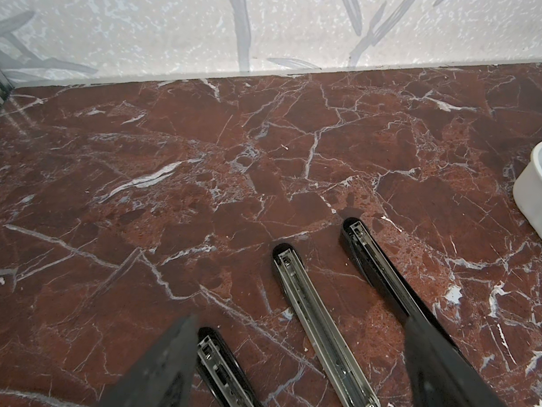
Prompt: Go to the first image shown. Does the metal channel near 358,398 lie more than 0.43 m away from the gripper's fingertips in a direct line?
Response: no

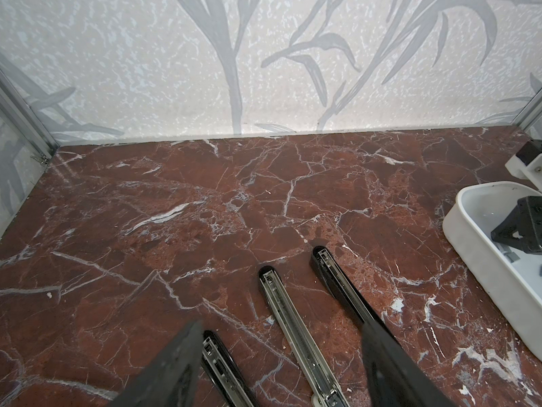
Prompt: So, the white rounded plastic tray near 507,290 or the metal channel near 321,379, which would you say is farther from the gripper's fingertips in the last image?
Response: white rounded plastic tray

